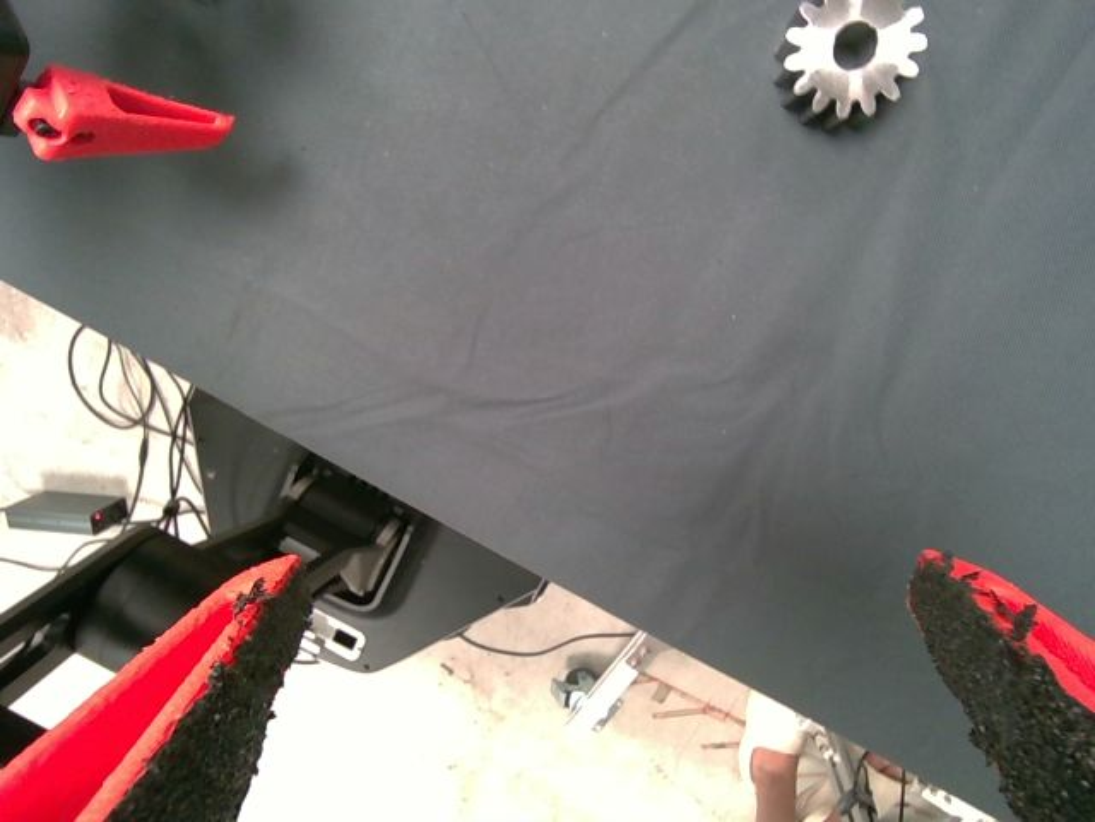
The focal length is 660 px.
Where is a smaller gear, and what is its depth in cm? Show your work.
Position in the image: (849, 52)
Endpoints: (782, 63), (914, 63)
Apparent size = 914 - 782 = 132 px
Real size: about 4.9 cm
Distance from the camera = focal length * real size / apparent size = 660 * 4.9 / 132 = 24.5 cm
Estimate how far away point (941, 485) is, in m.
0.315
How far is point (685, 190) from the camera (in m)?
0.298
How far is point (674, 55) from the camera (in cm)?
28.1
